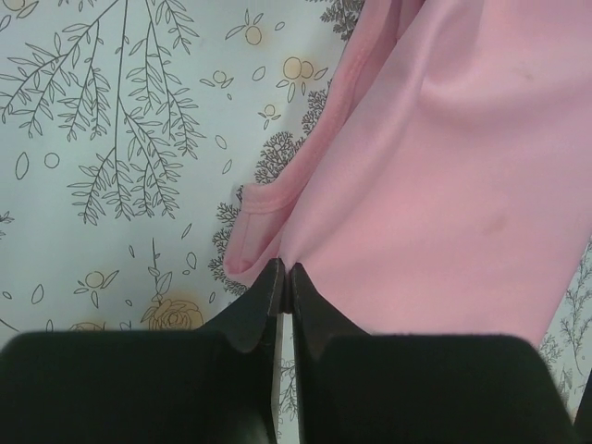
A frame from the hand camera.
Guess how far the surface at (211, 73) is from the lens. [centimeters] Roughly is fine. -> around 17 centimeters
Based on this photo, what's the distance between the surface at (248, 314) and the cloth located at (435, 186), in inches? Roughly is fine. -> around 5 inches
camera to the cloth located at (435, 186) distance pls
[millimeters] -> around 178 millimeters
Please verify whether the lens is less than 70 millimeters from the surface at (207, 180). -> no
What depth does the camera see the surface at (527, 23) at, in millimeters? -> around 184 millimeters
